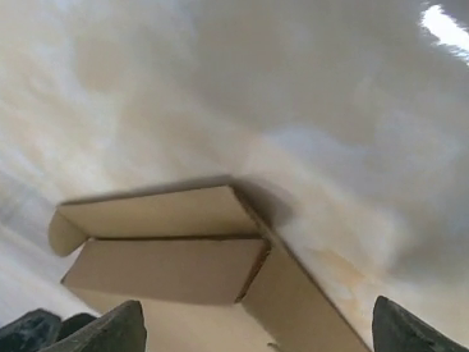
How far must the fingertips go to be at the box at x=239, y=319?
About 14 mm from the box at x=239, y=319.
